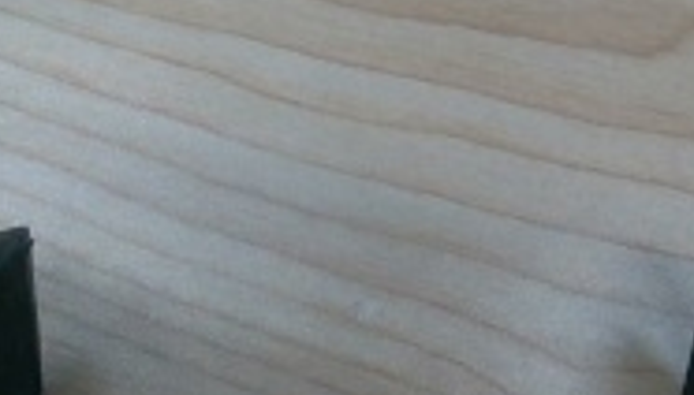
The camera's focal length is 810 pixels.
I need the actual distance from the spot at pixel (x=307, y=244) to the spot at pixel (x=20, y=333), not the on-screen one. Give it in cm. Close to 4.3 centimeters.
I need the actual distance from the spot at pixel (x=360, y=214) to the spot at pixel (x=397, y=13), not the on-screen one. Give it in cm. Close to 3.8 centimeters.
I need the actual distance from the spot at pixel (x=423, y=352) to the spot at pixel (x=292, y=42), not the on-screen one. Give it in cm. Close to 5.4 centimeters.
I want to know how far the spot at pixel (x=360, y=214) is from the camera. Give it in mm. That's 115 millimeters.
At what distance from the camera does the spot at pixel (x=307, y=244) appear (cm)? It's about 11.2 centimeters away.
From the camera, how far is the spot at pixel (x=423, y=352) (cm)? About 10.5 centimeters from the camera.
